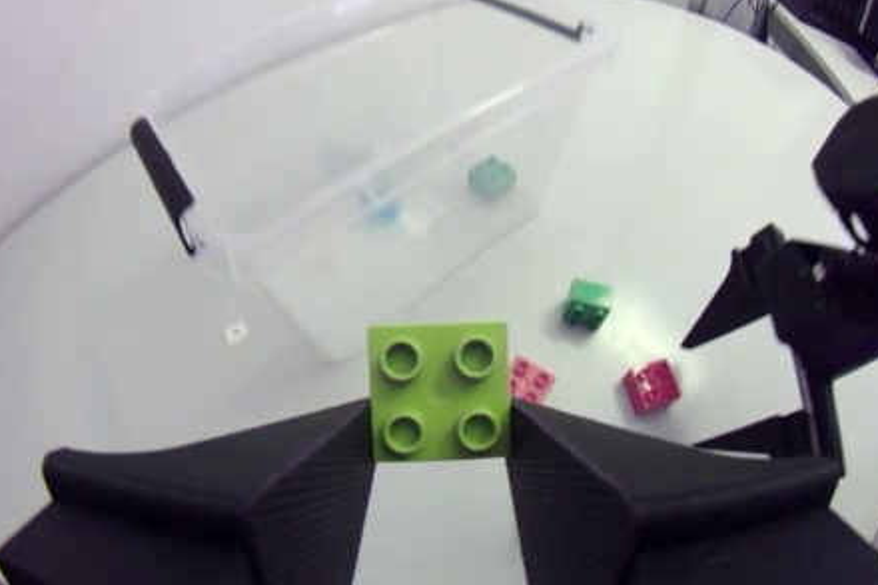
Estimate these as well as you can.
Query: Before the grasp: does the lime brick fit within a 20 millimetres grip aperture? (yes/no)
Result: no
Query: How far away from the viewer does the lime brick sit? (Unit: mm)
Result: Looks like 102 millimetres.
